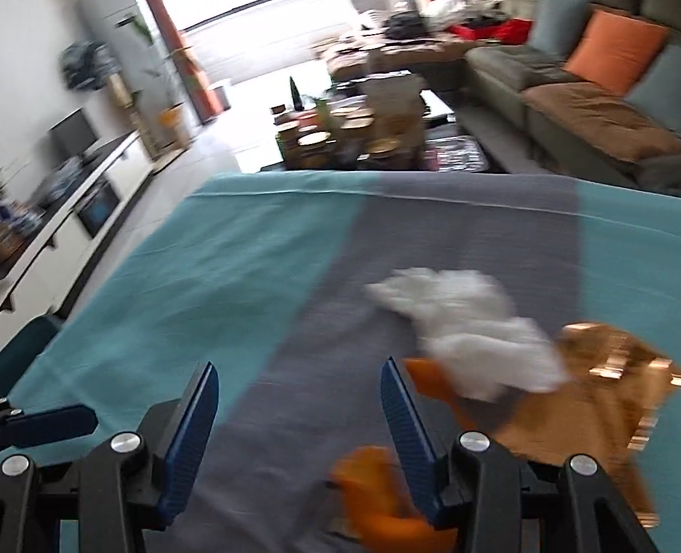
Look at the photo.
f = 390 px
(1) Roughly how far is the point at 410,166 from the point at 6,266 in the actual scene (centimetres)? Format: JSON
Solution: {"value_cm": 177.5}
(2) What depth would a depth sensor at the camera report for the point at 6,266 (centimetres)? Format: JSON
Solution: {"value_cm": 131.0}
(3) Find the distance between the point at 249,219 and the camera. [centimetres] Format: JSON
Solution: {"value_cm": 32.3}
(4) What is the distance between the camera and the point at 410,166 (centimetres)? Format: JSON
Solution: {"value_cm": 90.9}
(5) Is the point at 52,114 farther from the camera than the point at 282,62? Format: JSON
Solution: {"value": false}
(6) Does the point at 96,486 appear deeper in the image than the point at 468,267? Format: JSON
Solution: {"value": false}
